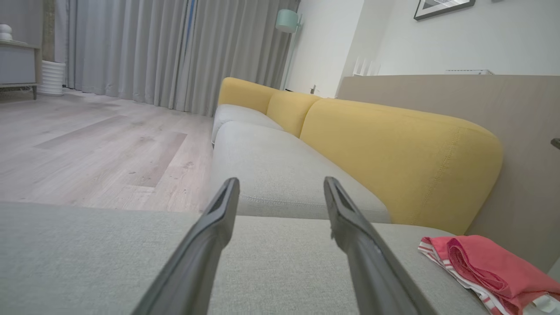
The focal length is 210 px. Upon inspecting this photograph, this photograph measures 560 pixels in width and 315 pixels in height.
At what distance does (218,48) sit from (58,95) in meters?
2.044

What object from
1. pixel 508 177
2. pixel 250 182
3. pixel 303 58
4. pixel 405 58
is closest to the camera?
pixel 250 182

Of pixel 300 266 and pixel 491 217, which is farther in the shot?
pixel 491 217

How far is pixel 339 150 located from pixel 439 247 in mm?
798

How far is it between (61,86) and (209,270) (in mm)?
3398

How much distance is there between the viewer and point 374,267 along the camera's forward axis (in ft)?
0.205

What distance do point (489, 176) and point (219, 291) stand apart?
2.909ft

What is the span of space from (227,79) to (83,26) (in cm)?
205.0

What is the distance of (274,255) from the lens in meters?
0.292

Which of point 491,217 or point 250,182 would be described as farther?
point 491,217

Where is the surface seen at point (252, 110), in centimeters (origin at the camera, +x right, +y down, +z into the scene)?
(-29.8, -62.0, 237.0)

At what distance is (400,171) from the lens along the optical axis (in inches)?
29.62

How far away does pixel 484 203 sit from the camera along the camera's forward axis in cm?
75.2

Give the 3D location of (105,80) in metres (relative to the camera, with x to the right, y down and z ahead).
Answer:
(-2.424, -1.203, 2.891)

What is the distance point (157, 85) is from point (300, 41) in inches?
84.80

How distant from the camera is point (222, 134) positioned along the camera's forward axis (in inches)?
46.49

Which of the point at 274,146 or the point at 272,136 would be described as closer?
the point at 274,146

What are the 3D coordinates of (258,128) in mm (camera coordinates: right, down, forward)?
(-127, -233, 1314)

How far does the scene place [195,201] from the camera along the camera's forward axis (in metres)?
1.060

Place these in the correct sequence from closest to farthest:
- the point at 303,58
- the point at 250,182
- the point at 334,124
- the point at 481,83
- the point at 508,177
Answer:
the point at 250,182, the point at 508,177, the point at 481,83, the point at 334,124, the point at 303,58

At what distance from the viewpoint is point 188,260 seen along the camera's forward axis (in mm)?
62

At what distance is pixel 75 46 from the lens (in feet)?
8.697

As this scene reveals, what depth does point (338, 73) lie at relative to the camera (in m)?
1.854
